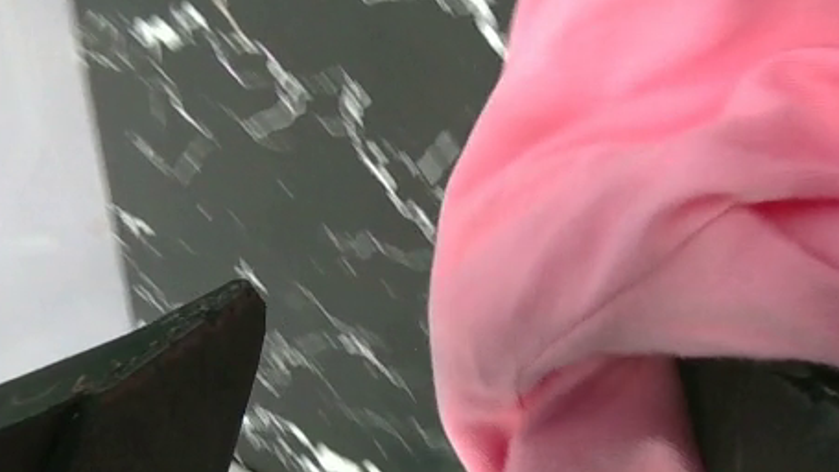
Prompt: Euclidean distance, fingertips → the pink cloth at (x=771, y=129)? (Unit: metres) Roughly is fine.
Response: 0.07 m

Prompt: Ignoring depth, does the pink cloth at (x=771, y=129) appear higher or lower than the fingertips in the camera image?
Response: higher

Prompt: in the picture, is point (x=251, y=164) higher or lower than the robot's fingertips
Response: higher

